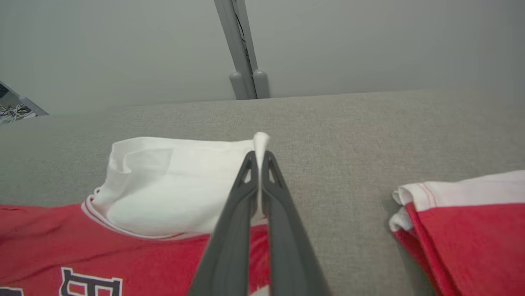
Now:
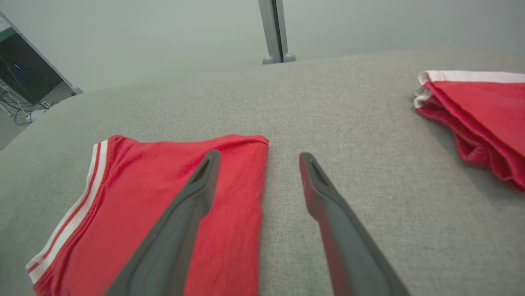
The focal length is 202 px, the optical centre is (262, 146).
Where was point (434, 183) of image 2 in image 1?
out of view
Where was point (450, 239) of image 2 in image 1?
out of view
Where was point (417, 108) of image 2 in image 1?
[392, 231]
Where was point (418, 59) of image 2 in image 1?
[402, 122]
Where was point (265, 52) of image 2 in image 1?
[232, 68]
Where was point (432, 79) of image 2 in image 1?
[417, 206]
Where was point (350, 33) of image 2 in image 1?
[327, 51]
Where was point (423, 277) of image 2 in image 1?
out of view
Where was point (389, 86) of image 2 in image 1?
[361, 174]
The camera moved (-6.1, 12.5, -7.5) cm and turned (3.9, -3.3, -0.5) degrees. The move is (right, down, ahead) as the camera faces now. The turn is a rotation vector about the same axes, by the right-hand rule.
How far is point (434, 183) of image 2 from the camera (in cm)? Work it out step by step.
In image 1: out of view, so can't triangulate
Estimated depth ~ 17.7 cm
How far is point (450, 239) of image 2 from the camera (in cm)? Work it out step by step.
In image 1: out of view, so can't triangulate
Estimated depth ~ 15.0 cm
